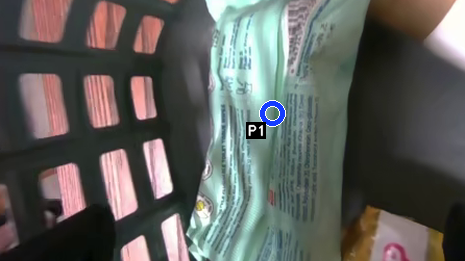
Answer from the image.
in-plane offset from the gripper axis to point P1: right by 0.1 cm, then up by 1.5 cm
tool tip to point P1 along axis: 3.8 cm
